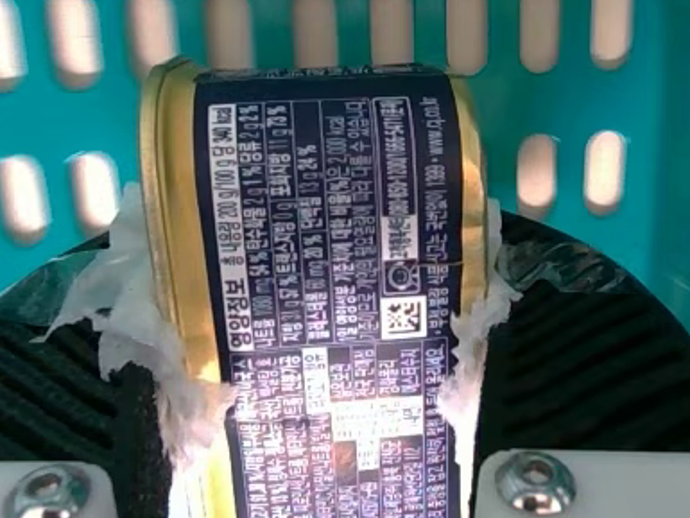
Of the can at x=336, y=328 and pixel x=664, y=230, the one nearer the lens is the can at x=336, y=328.
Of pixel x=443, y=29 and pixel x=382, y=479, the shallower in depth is pixel x=382, y=479.
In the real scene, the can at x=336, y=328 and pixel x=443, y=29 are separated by 9.4 centimetres, point to point.
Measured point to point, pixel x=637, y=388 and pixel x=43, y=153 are 14.8 centimetres apart.
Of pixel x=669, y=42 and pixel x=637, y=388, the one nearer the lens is pixel x=637, y=388.
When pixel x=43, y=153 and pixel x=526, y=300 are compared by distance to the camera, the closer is pixel x=526, y=300.
